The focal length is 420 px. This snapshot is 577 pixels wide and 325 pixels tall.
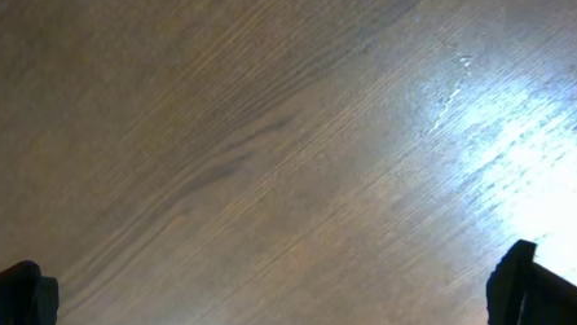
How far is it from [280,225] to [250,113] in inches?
3.44

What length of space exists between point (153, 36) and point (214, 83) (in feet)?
0.162

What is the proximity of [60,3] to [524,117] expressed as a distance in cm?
32.1

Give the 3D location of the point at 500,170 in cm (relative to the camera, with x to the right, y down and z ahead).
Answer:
(15.0, 0.5, 31.4)

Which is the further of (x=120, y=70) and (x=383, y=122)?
(x=383, y=122)

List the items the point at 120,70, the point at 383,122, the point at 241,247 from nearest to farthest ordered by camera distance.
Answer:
1. the point at 120,70
2. the point at 383,122
3. the point at 241,247

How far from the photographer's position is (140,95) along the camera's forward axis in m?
0.273

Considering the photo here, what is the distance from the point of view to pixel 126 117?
0.277m

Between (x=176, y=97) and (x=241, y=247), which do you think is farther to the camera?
(x=241, y=247)

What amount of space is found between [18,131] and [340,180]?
228mm

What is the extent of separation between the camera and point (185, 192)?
299mm

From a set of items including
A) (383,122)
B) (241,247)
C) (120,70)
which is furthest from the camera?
(241,247)

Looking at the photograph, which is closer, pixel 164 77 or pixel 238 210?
pixel 164 77

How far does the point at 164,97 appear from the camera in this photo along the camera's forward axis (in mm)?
275

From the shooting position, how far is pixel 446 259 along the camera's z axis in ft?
1.099

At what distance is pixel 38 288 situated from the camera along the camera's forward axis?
0.085 m

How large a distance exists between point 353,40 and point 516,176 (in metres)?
0.156

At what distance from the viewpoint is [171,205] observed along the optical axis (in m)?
0.301

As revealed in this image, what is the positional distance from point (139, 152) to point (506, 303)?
24.7cm

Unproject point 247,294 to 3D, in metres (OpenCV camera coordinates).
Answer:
(-0.032, 0.102, 0.331)

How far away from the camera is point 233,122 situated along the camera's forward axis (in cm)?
28.5

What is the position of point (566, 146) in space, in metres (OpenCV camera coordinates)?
(0.195, -0.012, 0.313)

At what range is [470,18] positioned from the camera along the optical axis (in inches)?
10.93
